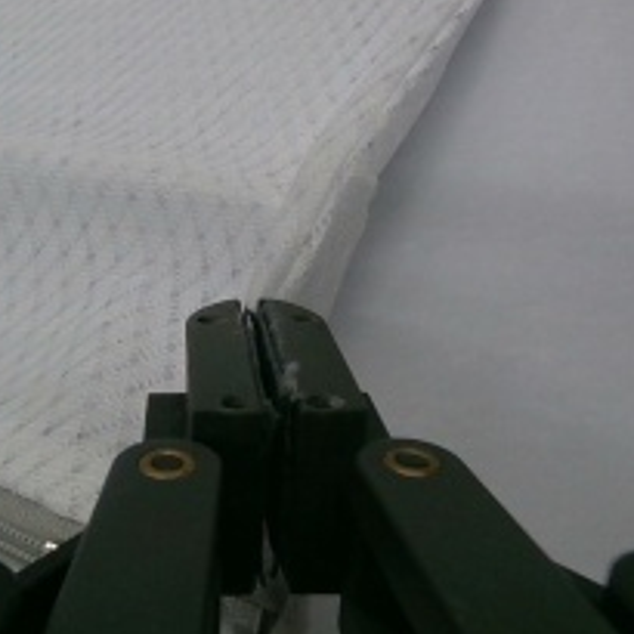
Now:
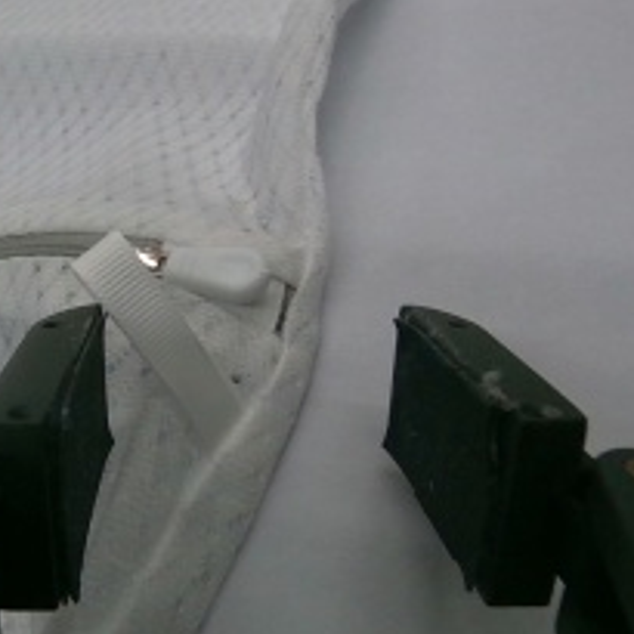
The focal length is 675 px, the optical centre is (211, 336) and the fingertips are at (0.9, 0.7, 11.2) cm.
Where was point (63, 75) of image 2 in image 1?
[38, 205]
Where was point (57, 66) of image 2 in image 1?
[30, 192]
